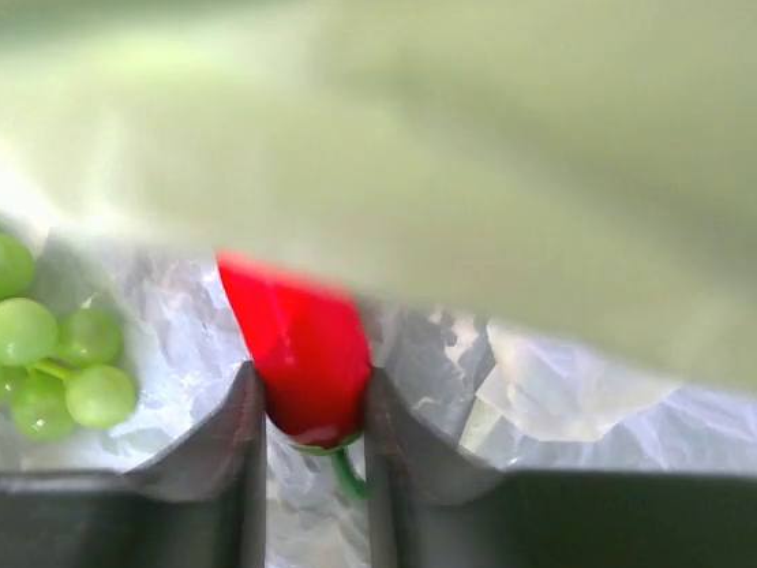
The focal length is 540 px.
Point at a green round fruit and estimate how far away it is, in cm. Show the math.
Location: (18, 329)
Edge pixels: (19, 298), (19, 365)
Size in pixels = 365 - 298 = 67 px
True size ≈ 2.1 cm
Distance = focal length * true size / size in pixels = 540 * 2.1 / 67 = 16.9 cm
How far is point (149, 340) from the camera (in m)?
0.16
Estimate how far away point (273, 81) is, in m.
0.14
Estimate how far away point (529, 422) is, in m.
0.14
